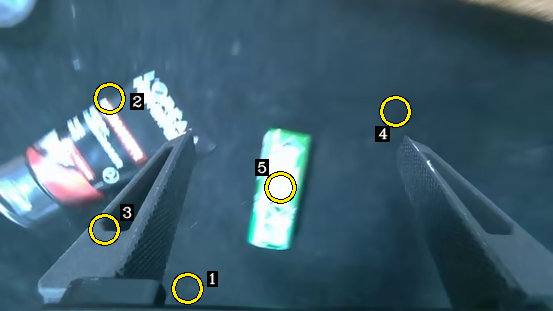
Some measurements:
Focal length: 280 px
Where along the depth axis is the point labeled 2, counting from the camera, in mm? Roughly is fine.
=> 190 millimetres.
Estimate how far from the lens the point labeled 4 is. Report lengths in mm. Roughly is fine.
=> 201 millimetres.
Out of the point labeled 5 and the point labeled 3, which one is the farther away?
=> The point labeled 5.
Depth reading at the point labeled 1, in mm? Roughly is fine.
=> 228 millimetres.
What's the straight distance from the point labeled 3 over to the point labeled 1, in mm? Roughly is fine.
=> 173 millimetres.
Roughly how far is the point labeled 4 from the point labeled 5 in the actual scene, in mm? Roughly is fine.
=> 99 millimetres.
